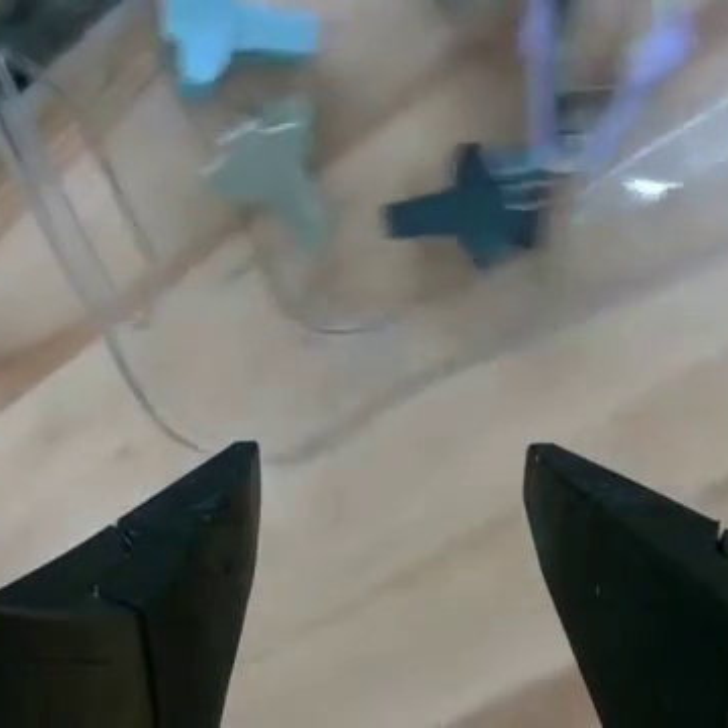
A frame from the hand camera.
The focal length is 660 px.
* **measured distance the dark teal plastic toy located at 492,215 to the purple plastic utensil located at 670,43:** 3.6 inches.
